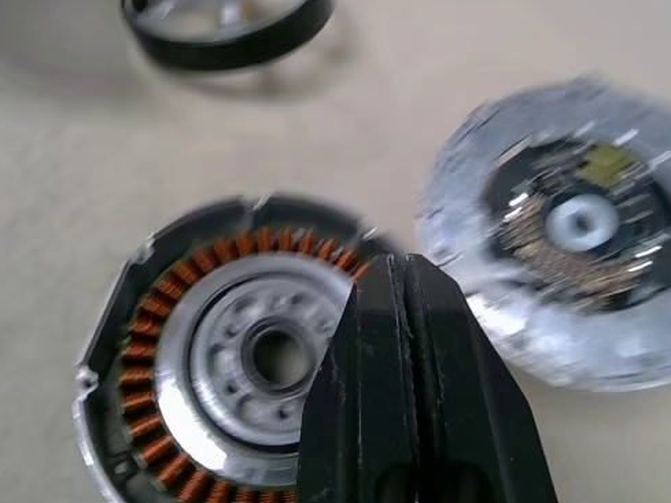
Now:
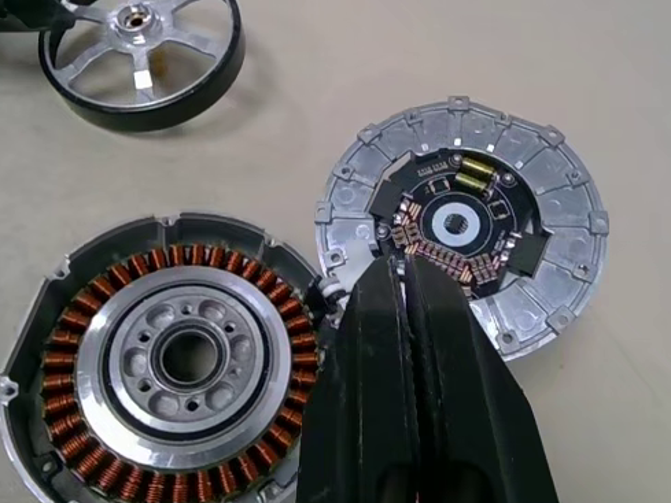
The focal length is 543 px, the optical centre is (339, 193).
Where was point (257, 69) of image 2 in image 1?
[343, 39]
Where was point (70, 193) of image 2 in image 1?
[147, 166]
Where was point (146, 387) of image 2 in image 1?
[232, 389]
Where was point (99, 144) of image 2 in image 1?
[177, 114]
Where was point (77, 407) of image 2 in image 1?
[154, 407]
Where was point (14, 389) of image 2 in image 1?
[93, 382]
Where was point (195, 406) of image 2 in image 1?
[285, 415]
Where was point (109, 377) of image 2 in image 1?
[192, 375]
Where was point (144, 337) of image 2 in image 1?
[230, 333]
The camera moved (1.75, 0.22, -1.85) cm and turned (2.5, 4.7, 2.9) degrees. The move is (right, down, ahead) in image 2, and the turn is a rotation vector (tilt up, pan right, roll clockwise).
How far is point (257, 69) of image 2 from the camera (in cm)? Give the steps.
Match in image 1: (343, 39)
Lens distortion: small
With the camera's turn undone = (343, 39) rotated by (-2.5, -4.7, -2.9) degrees = (291, 65)
Shift in x = 291 − 257 = 34 px
Pixels from centre = 291 − 339 = -48 px
Depth = (focal length × move right − pixels from centre × move ahead) / shift = (543 × 1.75 − (-48) × (-1.85)) / 34 = (950.25 − 88.8) / 34 = 861.45 / 34 = 25.3 cm
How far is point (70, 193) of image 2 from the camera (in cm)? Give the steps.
Match in image 1: (147, 166)
Lens distortion: small
With the camera's turn undone = (147, 166) rotated by (-2.5, -4.7, -2.9) degrees = (95, 200)
Shift in x = 95 − 70 = 25 px
Pixels from centre = 95 − 339 = -244 px
Depth = (focal length × move right − pixels from centre × move ahead) / shift = (543 × 1.75 − (-244) × (-1.85)) / 25 = (950.25 − 451.4) / 25 = 498.85 / 25 = 20.0 cm
